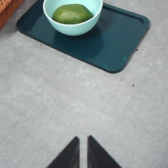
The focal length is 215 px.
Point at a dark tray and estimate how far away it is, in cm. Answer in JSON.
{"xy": [116, 40], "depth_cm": 46.0}
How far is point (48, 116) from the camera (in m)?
0.39
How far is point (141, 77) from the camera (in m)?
0.41
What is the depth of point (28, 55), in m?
0.46
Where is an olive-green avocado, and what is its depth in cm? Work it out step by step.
Pixel: (72, 13)
Edge pixels: (53, 14), (92, 14)
Span in the image = 92 - 53 = 39 px
Actual span: about 8.0 cm
Depth = focal length * actual span / span in the image = 215 * 8.0 / 39 = 44.1 cm
